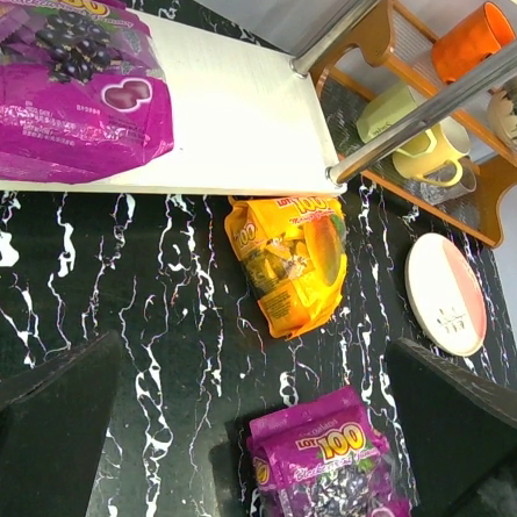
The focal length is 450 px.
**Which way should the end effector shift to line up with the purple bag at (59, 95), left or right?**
left

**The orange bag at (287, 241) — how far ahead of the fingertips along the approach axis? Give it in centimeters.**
That'd be 26 cm.

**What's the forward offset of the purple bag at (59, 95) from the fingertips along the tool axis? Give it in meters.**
Close to 0.20 m.

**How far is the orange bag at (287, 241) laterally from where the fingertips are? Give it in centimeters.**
Just about 3 cm right.

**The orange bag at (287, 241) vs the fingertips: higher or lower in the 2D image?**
In the 2D image, the orange bag at (287, 241) appears higher than the fingertips.

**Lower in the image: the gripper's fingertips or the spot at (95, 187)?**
The gripper's fingertips are lower in the image.

